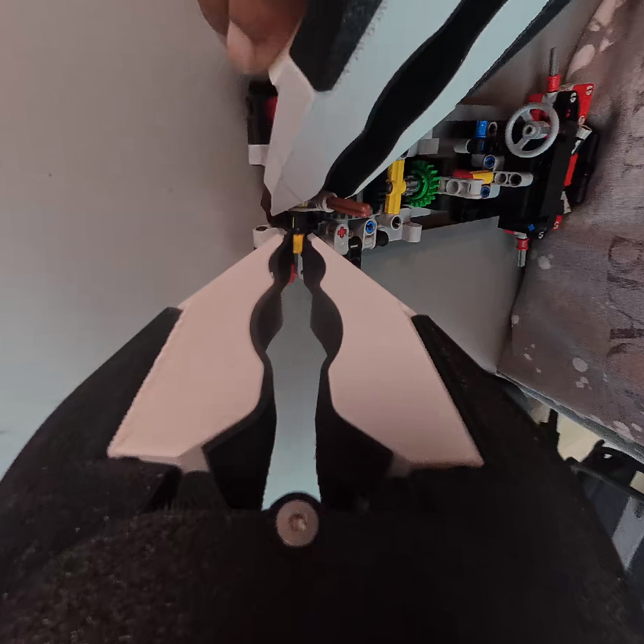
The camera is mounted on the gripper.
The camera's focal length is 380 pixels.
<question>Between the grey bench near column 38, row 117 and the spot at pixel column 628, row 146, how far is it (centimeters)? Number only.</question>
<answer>29.2</answer>
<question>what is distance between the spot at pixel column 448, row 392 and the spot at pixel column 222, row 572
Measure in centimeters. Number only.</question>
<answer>5.0</answer>
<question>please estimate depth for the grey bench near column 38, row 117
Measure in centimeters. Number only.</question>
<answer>10.8</answer>
